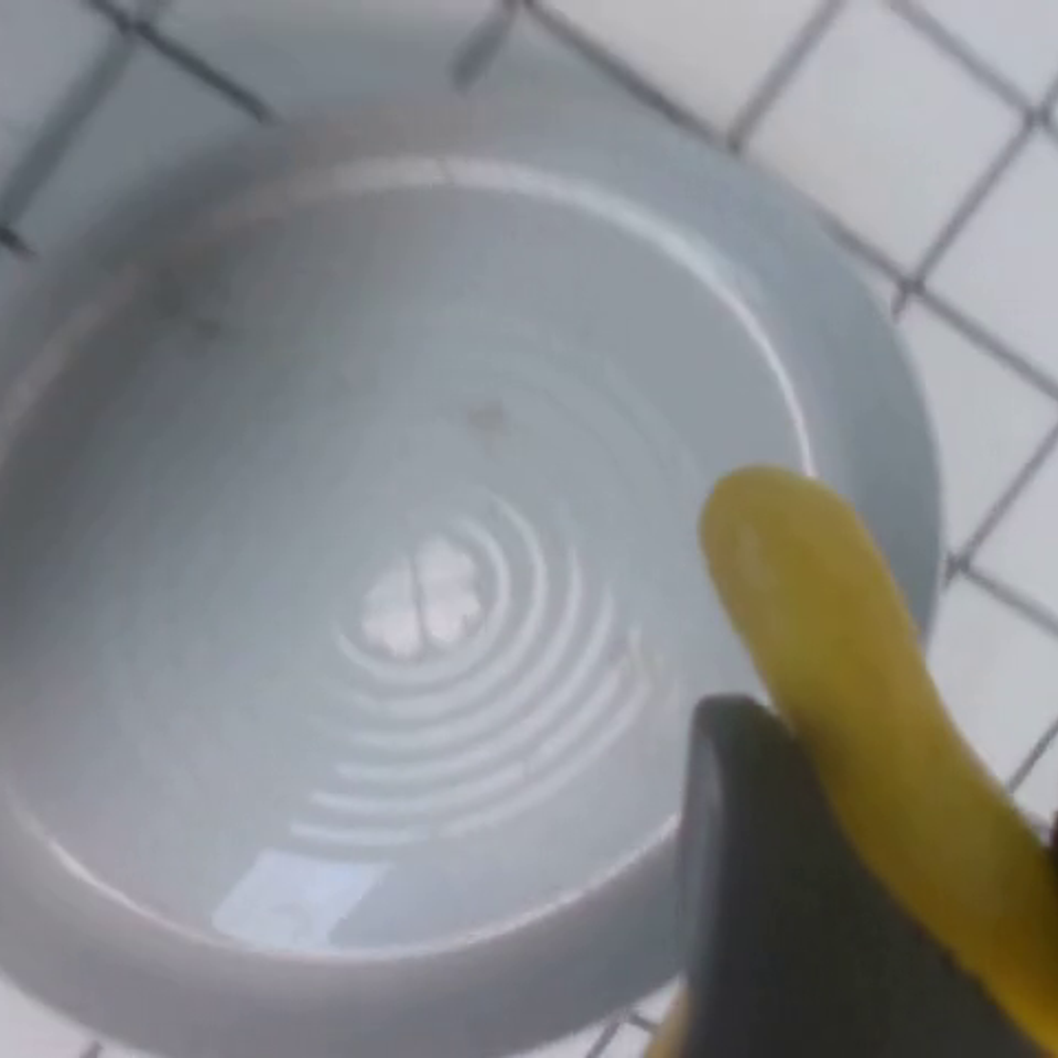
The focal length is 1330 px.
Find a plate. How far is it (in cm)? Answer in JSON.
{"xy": [168, 549], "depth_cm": 22.9}
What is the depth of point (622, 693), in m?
0.26
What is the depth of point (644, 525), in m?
0.25
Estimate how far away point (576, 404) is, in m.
0.24
